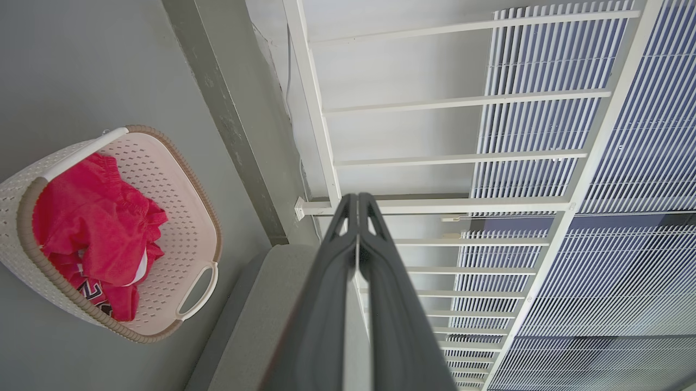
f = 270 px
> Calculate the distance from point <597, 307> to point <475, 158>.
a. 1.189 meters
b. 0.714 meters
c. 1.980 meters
a.
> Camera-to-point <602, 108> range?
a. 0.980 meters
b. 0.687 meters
b.
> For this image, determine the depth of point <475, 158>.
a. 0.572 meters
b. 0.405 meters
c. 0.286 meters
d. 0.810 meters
d.
